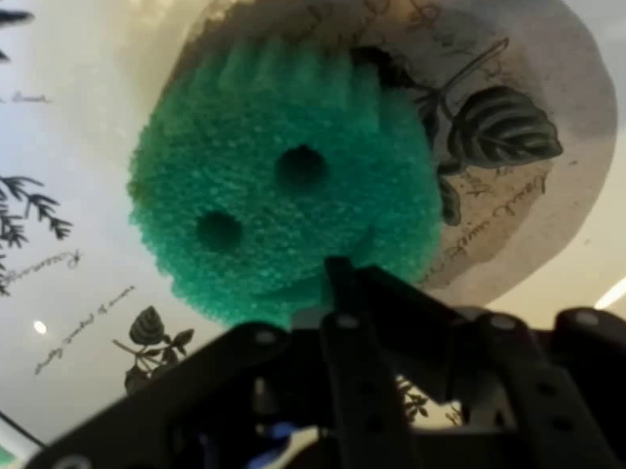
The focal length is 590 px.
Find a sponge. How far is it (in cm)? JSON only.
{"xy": [283, 180], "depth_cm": 16.3}
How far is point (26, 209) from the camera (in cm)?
22.3
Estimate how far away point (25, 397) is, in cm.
23.7
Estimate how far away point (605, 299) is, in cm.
20.8
